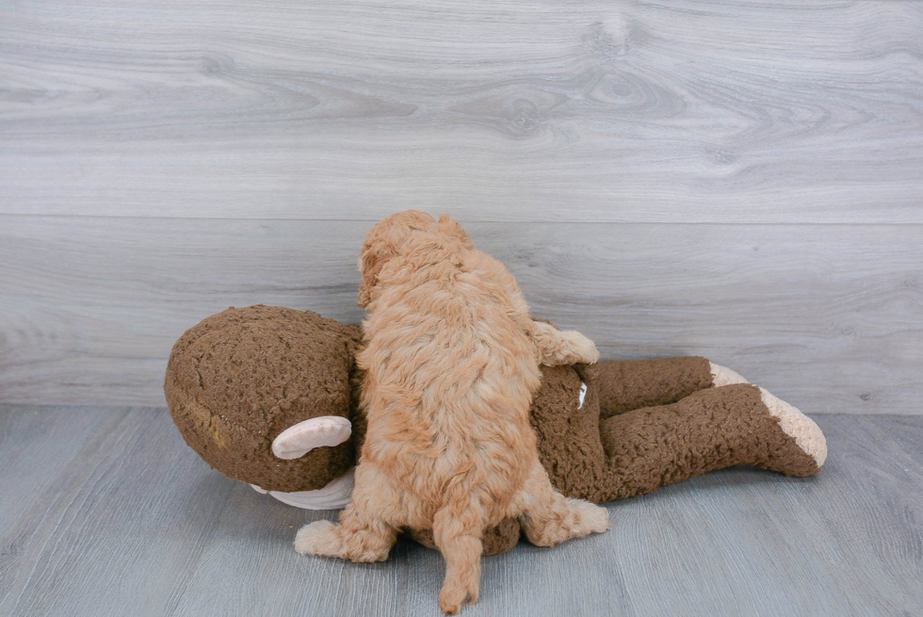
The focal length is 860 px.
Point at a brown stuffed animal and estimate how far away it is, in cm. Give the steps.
Pixel: (578, 414)
Endpoints: (169, 395), (823, 442)
Apparent size = √((823 - 169)² + (442 - 395)²) = 656 px
Physical size ≈ 61.0 cm
Distance from the camera = focal length · physical size / apparent size = 860 · 61.0 / 656 = 80.0 cm
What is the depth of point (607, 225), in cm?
90.2
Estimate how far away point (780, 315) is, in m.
0.943
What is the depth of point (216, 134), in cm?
87.8
